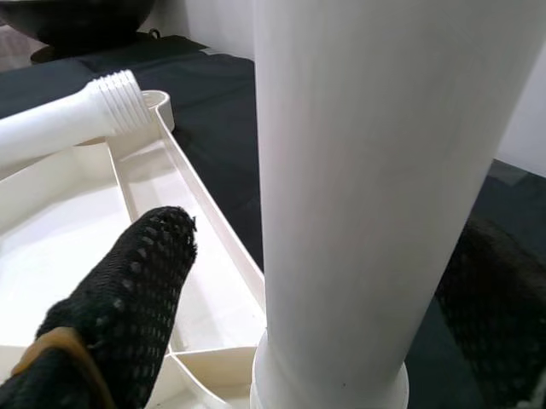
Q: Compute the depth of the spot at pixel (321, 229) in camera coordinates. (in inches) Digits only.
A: 2
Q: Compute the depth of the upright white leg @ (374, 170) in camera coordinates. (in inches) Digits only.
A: 2
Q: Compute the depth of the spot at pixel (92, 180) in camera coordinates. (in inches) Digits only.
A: 10
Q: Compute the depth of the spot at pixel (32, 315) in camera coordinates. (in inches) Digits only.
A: 6
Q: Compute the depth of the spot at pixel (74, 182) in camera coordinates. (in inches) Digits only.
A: 9
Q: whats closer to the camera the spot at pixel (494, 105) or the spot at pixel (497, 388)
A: spot at pixel (494, 105)
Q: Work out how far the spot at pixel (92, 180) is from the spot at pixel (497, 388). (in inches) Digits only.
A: 10
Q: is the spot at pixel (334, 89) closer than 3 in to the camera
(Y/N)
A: Y
